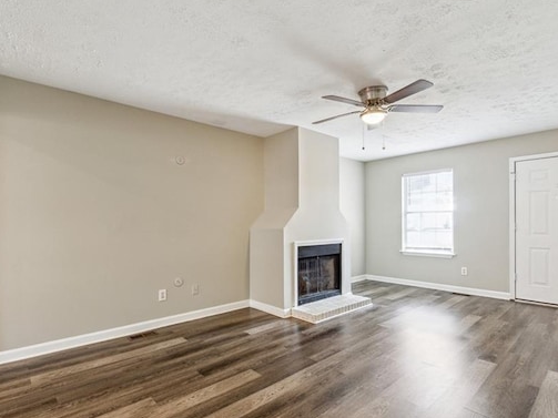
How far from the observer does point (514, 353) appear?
2.95 metres

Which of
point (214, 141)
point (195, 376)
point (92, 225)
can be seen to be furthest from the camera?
point (214, 141)

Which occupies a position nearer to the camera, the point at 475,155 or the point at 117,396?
the point at 117,396

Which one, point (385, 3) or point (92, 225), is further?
point (92, 225)

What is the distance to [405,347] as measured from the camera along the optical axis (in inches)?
122

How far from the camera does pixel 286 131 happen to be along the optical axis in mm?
4580

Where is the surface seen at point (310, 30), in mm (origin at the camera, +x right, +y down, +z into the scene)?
(214, -1235, 2214)

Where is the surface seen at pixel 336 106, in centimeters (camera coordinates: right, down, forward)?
(66, -117, 365)

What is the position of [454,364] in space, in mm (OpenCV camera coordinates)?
(1515, 1345, 2721)

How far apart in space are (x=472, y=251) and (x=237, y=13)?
16.9ft

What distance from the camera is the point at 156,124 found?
3812 mm

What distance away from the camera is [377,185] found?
258 inches

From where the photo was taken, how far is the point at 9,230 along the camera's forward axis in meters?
2.83

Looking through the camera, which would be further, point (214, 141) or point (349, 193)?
point (349, 193)

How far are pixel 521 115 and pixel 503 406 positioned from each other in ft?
11.3

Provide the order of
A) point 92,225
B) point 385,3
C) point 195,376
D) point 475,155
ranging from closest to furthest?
1. point 385,3
2. point 195,376
3. point 92,225
4. point 475,155

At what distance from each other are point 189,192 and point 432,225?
14.4 feet

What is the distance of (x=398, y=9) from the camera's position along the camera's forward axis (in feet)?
6.59

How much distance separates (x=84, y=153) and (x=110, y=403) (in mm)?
2375

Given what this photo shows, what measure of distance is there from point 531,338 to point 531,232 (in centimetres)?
205

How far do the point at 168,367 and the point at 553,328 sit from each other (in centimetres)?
417

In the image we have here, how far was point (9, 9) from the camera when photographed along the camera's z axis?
2004 mm

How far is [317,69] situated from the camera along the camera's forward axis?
2.76m
